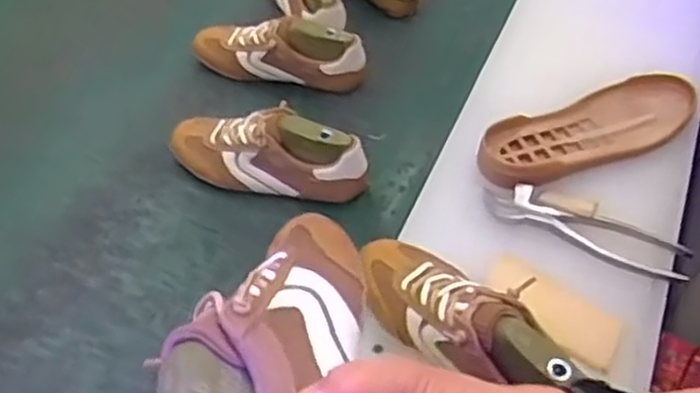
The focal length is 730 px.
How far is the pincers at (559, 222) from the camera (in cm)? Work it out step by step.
Opposite edges: (484, 196), (688, 278)
Real size ≈ 21.2 cm
Apparent size = √((688 - 484)² + (278 - 196)²) = 220 px
Depth = focal length × real size / apparent size = 730 × 21.2 / 220 = 70.3 cm
